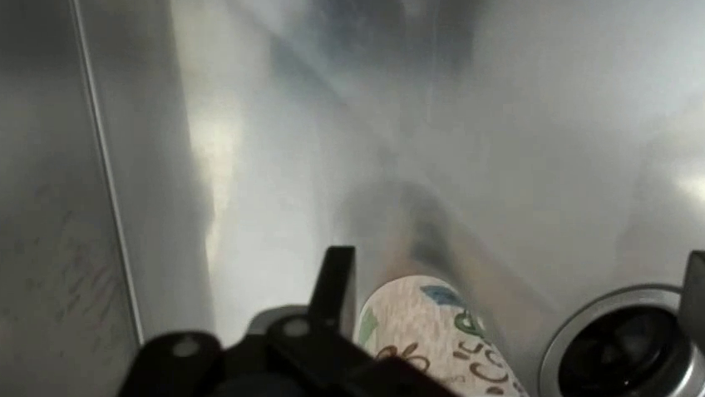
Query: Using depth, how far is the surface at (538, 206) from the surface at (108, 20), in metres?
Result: 0.221 m.
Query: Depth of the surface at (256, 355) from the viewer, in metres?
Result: 0.115 m.
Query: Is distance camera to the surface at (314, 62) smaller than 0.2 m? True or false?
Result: False.
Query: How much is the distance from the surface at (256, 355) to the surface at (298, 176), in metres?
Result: 0.191 m.
